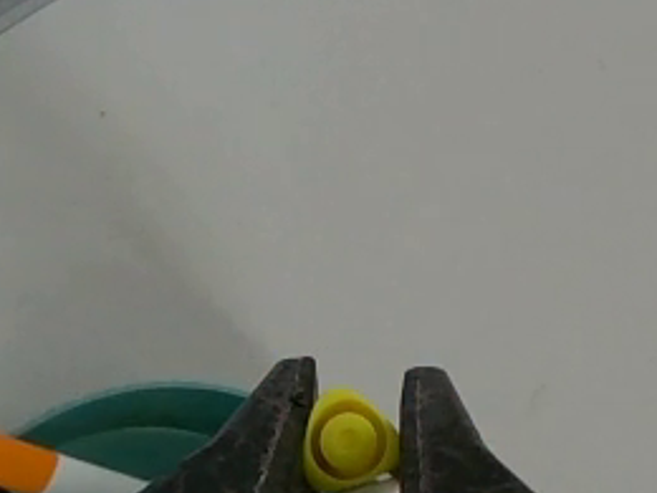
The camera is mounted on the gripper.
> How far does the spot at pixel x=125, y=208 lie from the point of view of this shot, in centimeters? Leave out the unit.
39.6
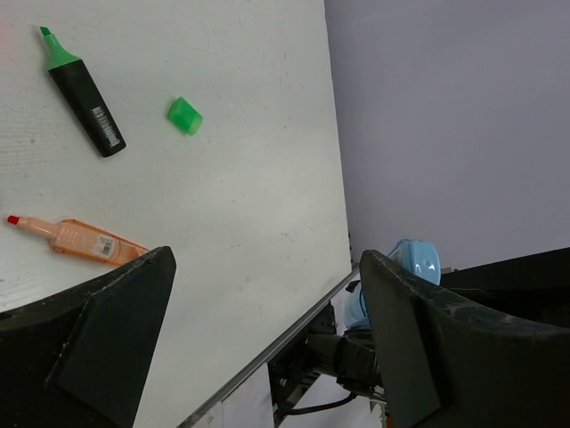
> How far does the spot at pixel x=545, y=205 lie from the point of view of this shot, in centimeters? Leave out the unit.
58.6
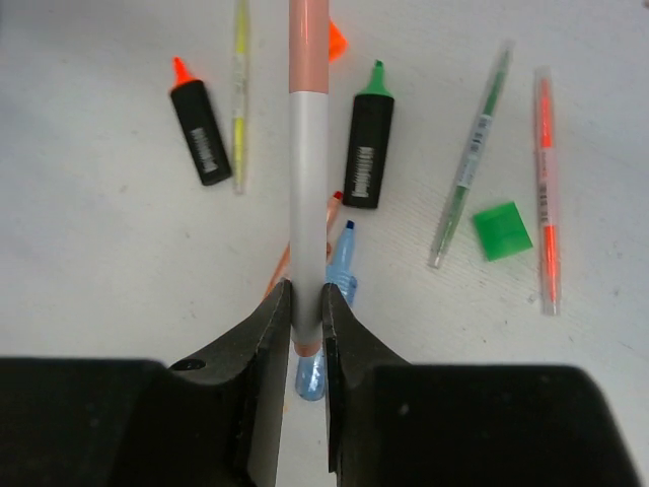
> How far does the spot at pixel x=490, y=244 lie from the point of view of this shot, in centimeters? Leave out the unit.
24.1
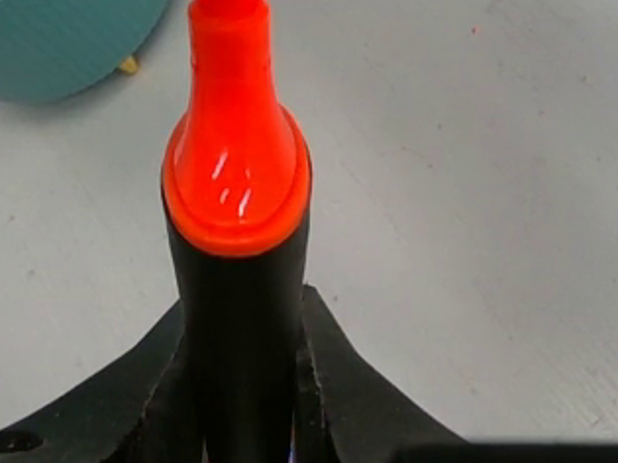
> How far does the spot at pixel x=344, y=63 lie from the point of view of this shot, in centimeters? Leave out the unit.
35.8
